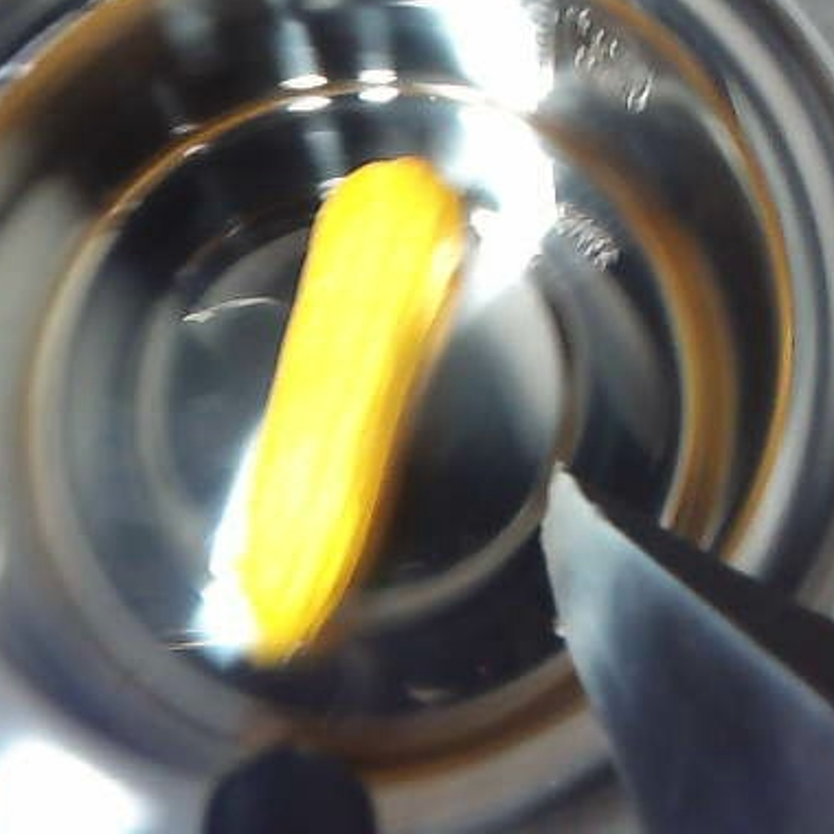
**Question:** Tell me the sideways offset of the stubby yellow corn cob relative to the end effector. (Unit: metres)
**Answer:** 0.019 m to the right, more or less.

**Question:** Report the depth value at the stubby yellow corn cob. (Unit: metres)
**Answer:** 0.244 m from the camera.

